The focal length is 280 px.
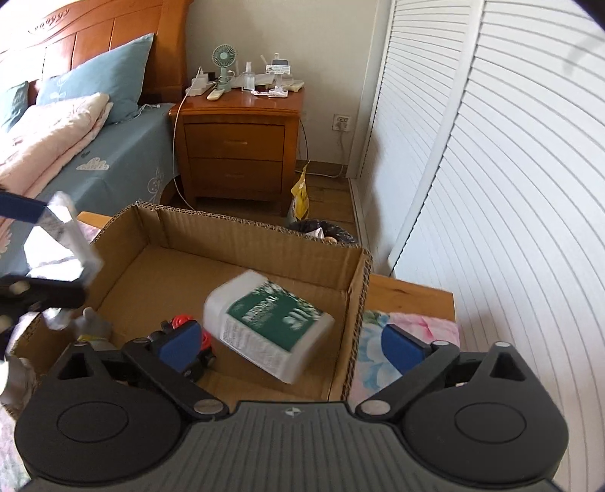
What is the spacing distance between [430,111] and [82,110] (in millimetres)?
1083

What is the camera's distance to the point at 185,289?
10.51 inches

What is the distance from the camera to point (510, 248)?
0.308m

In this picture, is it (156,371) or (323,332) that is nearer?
(156,371)

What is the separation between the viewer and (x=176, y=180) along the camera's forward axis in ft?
3.580

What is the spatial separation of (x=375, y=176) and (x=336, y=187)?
0.336m

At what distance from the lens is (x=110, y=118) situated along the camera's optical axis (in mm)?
806

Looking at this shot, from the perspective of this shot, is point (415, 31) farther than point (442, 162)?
Yes

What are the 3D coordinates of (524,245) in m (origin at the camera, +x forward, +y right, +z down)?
(0.279, 0.282, -0.005)

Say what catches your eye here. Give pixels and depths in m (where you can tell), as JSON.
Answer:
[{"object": "green label", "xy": [270, 322], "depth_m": 0.201}, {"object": "floral cloth", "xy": [412, 325]}, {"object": "box", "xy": [248, 230], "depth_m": 0.257}, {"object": "wooden nightstand", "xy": [237, 150], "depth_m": 0.993}, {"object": "red-and-black toy", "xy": [188, 336], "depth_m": 0.106}, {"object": "wooden table", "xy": [412, 293], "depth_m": 0.303}]

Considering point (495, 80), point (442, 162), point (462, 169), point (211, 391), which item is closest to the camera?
point (211, 391)

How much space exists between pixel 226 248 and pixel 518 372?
26.4 centimetres

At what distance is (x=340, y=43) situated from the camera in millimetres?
1004

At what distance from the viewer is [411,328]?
267 mm

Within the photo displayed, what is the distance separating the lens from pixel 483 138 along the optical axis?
369 mm

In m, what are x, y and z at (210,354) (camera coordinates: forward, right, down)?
(0.201, -0.071, 0.084)

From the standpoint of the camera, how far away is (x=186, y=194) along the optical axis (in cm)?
112.2

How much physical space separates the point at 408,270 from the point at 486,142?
37.5 cm
